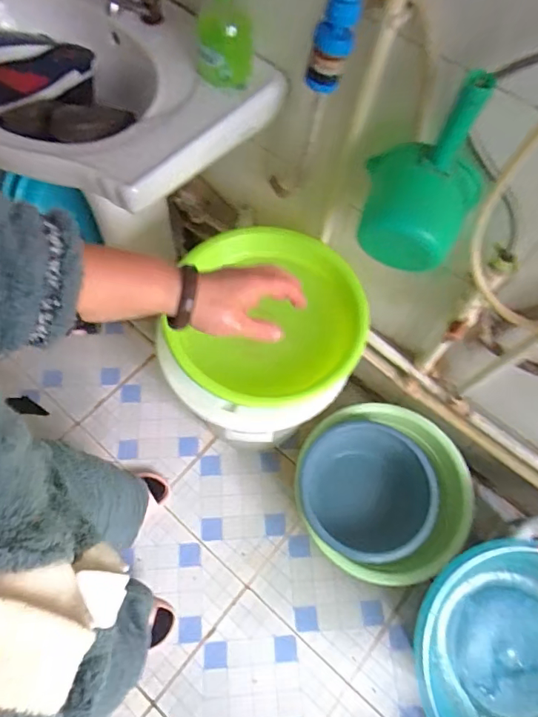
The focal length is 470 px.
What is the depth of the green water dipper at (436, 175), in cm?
63.4
